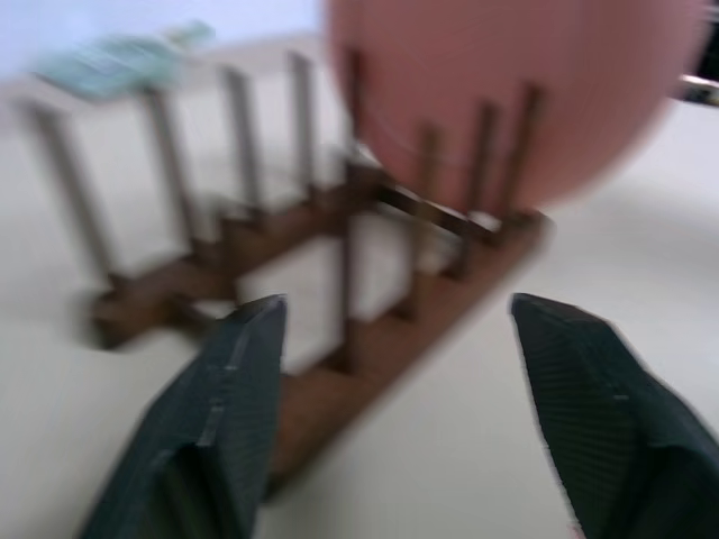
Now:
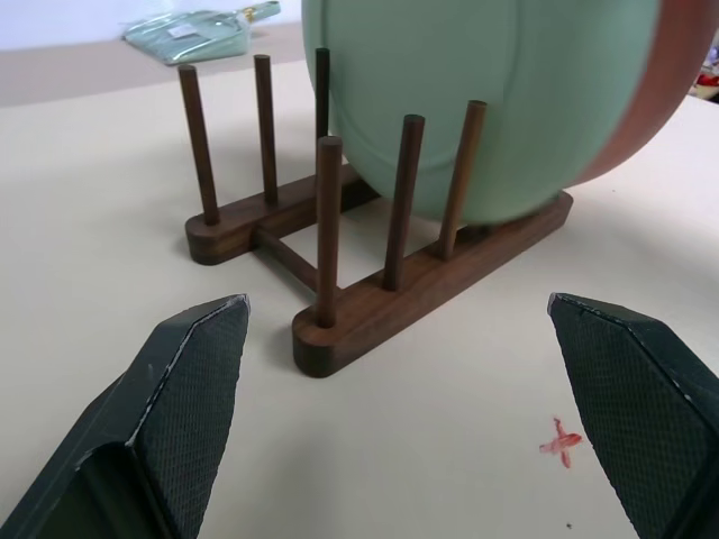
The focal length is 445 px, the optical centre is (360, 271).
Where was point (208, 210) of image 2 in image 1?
[109, 283]
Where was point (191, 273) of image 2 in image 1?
[93, 362]
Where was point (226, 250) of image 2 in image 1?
[132, 329]
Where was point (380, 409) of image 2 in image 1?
out of view
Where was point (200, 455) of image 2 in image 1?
on the gripper
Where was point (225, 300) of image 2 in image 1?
on the gripper
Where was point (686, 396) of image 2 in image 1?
on the gripper
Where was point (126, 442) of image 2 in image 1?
on the gripper
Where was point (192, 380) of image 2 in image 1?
on the gripper
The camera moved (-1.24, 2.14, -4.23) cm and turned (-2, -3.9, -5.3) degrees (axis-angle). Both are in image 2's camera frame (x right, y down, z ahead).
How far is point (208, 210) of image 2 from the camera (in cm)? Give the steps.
Match in image 1: (109, 283)
Lens distortion: small
With the camera's turn undone = (109, 283) rotated by (2, 3.9, 5.3) degrees = (148, 246)
Parallax in x = 148 - 208 = -60 px
Pixels from centre = 148 - 360 = -212 px
Depth = (focal length * move right - pixels from centre * move ahead) / parallax = (445 * (-1.24) - (-212) * (-4.23)) / (-60) = (-551.8 - 896.76) / (-60) = -1448.56 / (-60) = 24.1 cm
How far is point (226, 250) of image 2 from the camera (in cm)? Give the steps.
Match in image 1: (132, 329)
Lens distortion: small
With the camera's turn undone = (132, 329) rotated by (2, 3.9, 5.3) degrees = (166, 293)
Parallax in x = 166 - 226 = -60 px
Pixels from centre = 166 - 360 = -194 px
Depth = (focal length * move right - pixels from centre * move ahead) / parallax = (445 * (-1.24) - (-194) * (-4.23)) / (-60) = (-551.8 - 820.62) / (-60) = -1372.42 / (-60) = 22.9 cm
